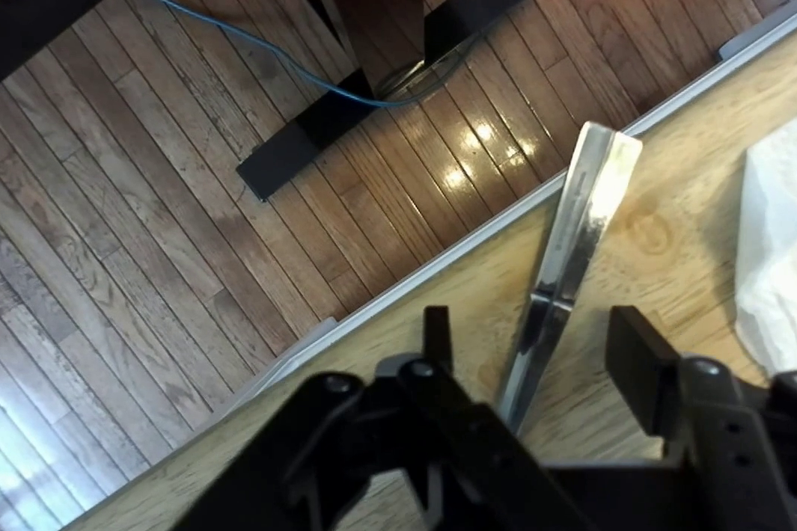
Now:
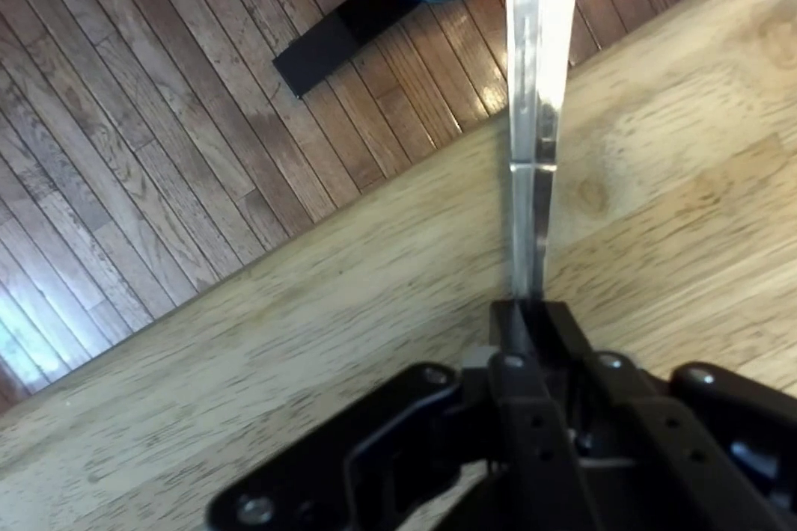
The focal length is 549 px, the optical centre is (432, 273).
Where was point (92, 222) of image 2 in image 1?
[57, 333]
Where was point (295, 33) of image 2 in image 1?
[259, 139]
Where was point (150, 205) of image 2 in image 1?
[116, 311]
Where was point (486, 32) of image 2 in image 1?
[441, 128]
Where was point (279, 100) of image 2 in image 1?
[245, 202]
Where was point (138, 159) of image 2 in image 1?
[105, 267]
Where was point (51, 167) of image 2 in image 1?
[15, 280]
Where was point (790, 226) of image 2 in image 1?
hidden
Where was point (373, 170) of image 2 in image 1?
[341, 263]
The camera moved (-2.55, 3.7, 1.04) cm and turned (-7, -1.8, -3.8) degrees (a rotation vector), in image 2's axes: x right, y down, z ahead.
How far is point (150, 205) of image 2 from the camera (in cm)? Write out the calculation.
Match in image 1: (116, 311)
Lens distortion: small
Corrected for the turn = (116, 311) rotated by (7, 1.8, 3.8) degrees = (139, 224)
Parallax in y = 224 − 205 = 19 px
Pixels from centre = 224 − 273 = -49 px
Depth = (focal length × move down − pixels from centre × move ahead) ÷ parallax = (549 × 3.7 − (-49) × 1.04) ÷ 19 = (2031.3 − (-50.96)) ÷ 19 = 2082.26 ÷ 19 = 109.6 cm
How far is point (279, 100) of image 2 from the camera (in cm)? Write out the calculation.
Match in image 1: (245, 202)
Lens distortion: small
Corrected for the turn = (245, 202) rotated by (7, 1.8, 3.8) degrees = (267, 121)
Parallax in y = 121 − 100 = 21 px
Pixels from centre = 121 − 273 = -152 px
Depth = (focal length × move down − pixels from centre × move ahead) ÷ parallax = (549 × 3.7 − (-152) × 1.04) ÷ 21 = (2031.3 − (-158.08)) ÷ 21 = 2189.38 ÷ 21 = 104.3 cm
